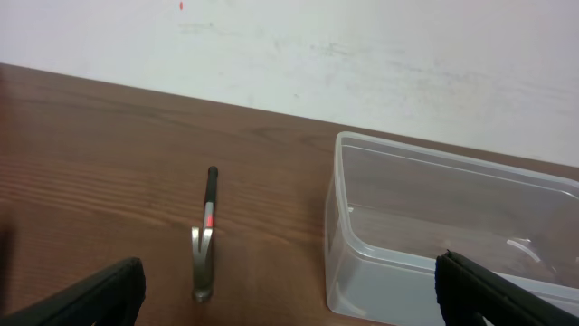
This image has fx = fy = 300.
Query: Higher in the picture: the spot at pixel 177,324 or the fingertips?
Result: the fingertips
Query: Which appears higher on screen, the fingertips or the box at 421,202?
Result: the box at 421,202
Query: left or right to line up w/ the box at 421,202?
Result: right
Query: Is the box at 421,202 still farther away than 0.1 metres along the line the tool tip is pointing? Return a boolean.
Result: true
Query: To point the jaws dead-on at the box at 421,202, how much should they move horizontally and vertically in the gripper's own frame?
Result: 0.171 metres to the right and 0.143 metres down
